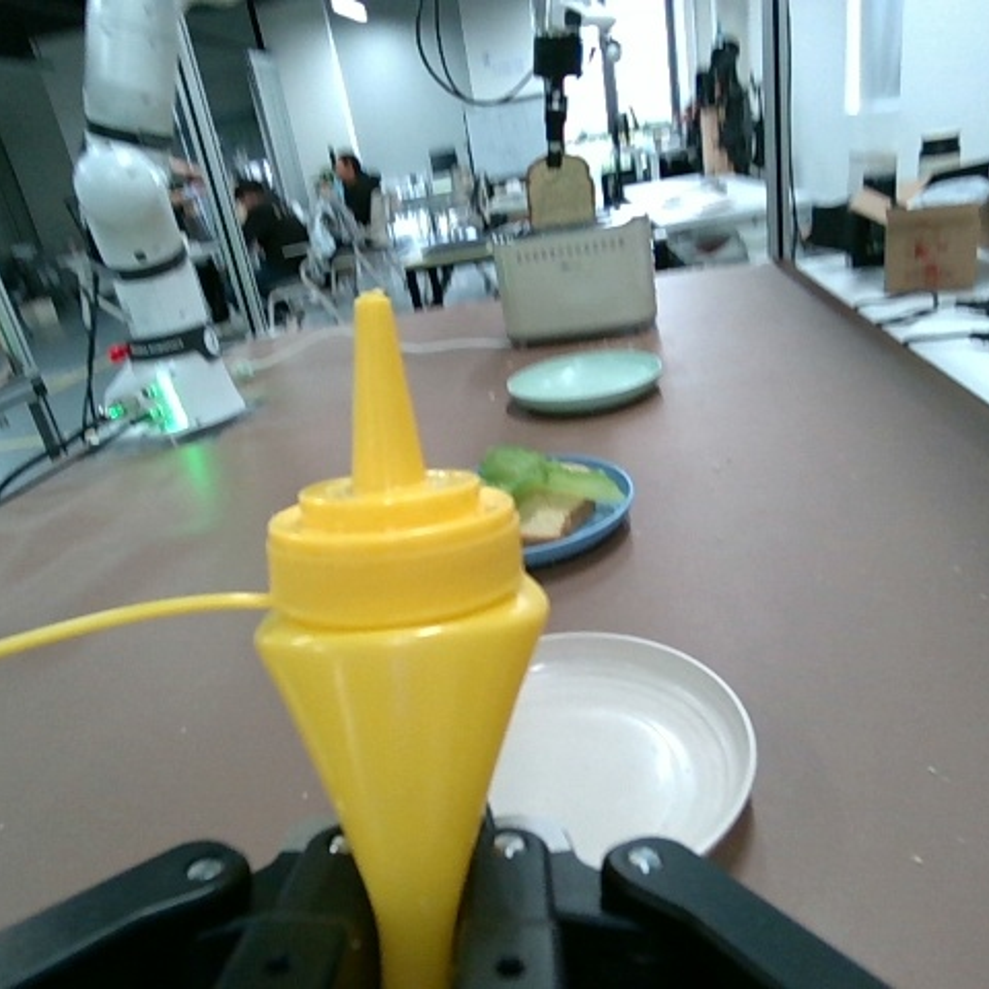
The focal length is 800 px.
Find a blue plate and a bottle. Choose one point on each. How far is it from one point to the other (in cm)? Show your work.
Blue plate: at (606, 516), depth ≈ 66.8 cm
Bottle: at (400, 629), depth ≈ 10.7 cm
Gap across the image ≈ 10.9 cm
Depth gap = 66.8 - 10.7 = 56.1 cm
Straight-line distance = √(gap across the image² + depth gap²) = √(10.9² + 56.1²) = 57.1 cm
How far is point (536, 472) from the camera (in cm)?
71.7
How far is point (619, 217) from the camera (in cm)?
124.4
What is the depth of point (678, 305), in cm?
142.7
